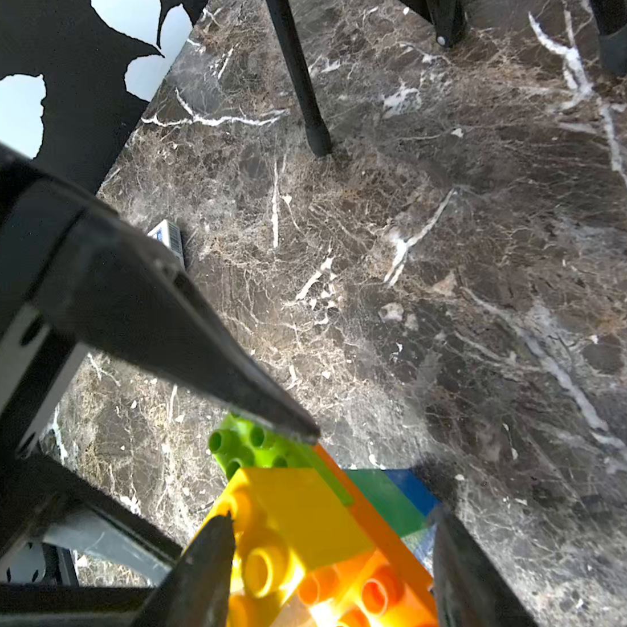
Q1. In the image, to point at the orange crossbar at <375, 602>, up or down for the end effector?
A1. Move down in the image.

Q2. The lime brick at <251, 444> — how far ahead of the fingertips along the approach axis?
A2. Close to 0.049 m.

Q3. To grab the lime brick at <251, 444>, do I steer left or right?
A3. Confirmed: left.

Q4. side-to-side offset of the orange crossbar at <375, 602> from fingertips
A4. Around 0.014 m right.

